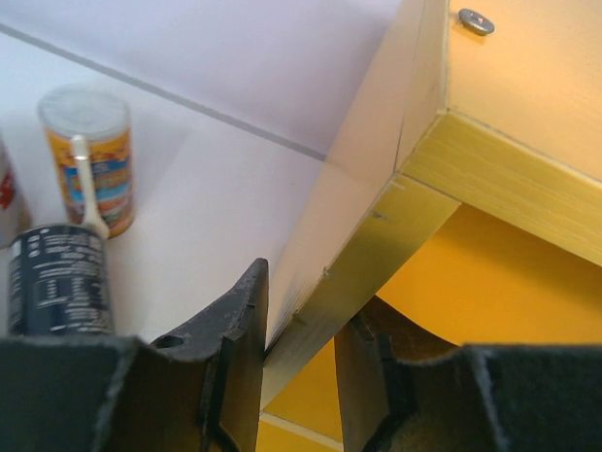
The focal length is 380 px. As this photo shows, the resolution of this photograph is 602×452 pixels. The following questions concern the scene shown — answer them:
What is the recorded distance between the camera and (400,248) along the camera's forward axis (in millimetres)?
74

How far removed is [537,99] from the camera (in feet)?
0.21

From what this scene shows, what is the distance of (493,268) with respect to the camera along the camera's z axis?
257mm

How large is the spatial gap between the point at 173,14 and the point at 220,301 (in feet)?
1.73

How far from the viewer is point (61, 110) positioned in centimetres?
29.7

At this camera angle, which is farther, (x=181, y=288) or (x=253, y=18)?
(x=253, y=18)

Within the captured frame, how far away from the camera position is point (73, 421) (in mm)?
31

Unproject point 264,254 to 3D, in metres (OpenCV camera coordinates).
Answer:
(-0.043, 0.033, 0.449)

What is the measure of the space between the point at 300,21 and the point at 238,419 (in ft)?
1.66

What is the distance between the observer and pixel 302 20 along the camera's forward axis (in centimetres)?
47.5

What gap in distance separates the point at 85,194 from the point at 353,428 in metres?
0.33

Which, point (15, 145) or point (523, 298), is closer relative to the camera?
point (523, 298)

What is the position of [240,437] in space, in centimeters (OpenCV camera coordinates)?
(-1.2, 4.2, 7.5)

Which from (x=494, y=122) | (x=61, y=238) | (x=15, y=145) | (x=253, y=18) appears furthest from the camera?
(x=253, y=18)

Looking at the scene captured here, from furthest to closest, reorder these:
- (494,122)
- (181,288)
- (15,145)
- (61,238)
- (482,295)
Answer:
(15,145) → (181,288) → (61,238) → (482,295) → (494,122)

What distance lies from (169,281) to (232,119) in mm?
310

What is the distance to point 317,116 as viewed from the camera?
0.57 metres

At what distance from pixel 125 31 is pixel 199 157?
220mm

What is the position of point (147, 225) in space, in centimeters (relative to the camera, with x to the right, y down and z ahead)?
(-17.2, -0.1, 42.4)

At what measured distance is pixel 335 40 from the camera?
483 millimetres

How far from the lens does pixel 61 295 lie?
282 mm

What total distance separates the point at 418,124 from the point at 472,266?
0.715 feet

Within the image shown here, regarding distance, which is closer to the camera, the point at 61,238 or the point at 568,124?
the point at 568,124
